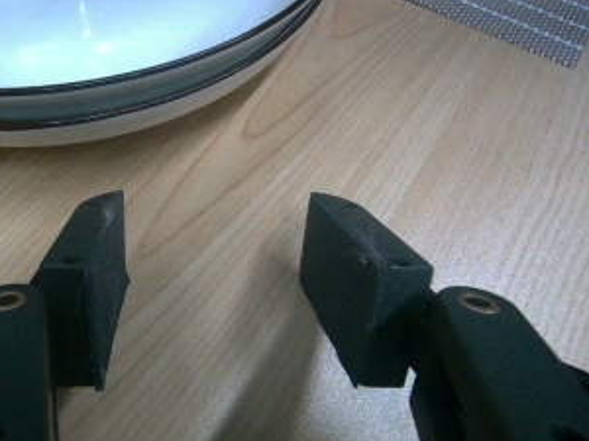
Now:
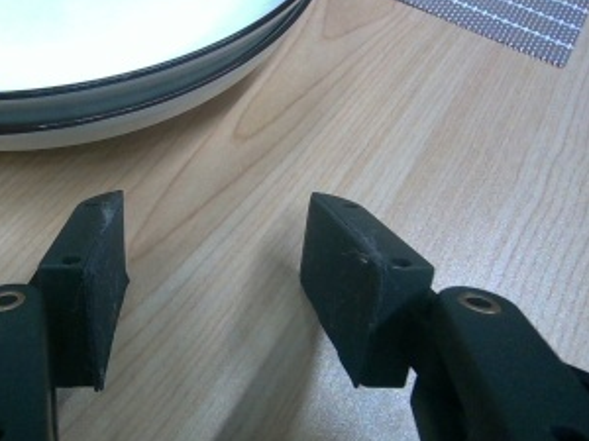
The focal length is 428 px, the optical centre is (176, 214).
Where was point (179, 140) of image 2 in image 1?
[189, 138]
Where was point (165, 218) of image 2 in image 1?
[175, 215]
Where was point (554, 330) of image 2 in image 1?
[564, 330]
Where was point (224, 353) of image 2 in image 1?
[234, 350]
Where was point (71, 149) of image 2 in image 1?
[81, 147]
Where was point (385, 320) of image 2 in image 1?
on the gripper
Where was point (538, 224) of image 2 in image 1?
[549, 224]
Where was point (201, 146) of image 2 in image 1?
[210, 144]
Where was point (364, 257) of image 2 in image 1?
on the gripper
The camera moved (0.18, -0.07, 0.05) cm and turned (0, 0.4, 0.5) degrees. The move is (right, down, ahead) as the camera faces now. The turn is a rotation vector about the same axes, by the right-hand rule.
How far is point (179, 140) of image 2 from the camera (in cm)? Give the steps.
In image 1: (189, 138)
Lens distortion: small
Corrected for the turn = (189, 138) rotated by (0, -0.4, -0.5) degrees = (185, 138)
Parallax in x = 185 - 179 = 6 px, too small to triangulate
Estimated depth ~ 13.0 cm
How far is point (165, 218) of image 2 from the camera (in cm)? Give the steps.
In image 1: (175, 215)
Lens distortion: small
Corrected for the turn = (175, 215) rotated by (0, -0.4, -0.5) degrees = (172, 215)
Parallax in x = 172 - 165 = 7 px, too small to triangulate
Estimated depth ~ 11.7 cm
